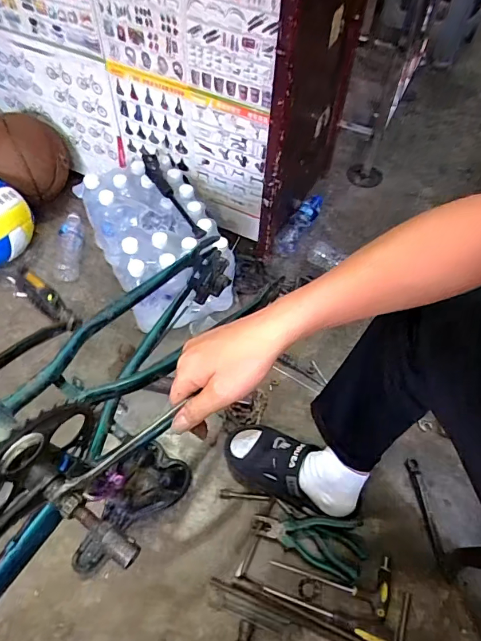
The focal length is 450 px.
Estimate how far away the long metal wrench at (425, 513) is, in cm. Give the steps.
Edges: (409, 458), (443, 564)
Real size across the line of sight ≈ 21.5 cm
Apparent size = √((443 - 409)² + (564 - 458)²) = 111 px
Depth = focal length · real size / apparent size = 450 · 21.5 / 111 = 87.2 cm
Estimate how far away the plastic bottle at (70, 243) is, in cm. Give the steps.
Edges: (74, 212), (65, 282)
Real size across the line of sight ≈ 18.2 cm
Apparent size = √((74 - 65)² + (282 - 212)²) = 71 px
Depth = focal length · real size / apparent size = 450 · 18.2 / 71 = 115.4 cm
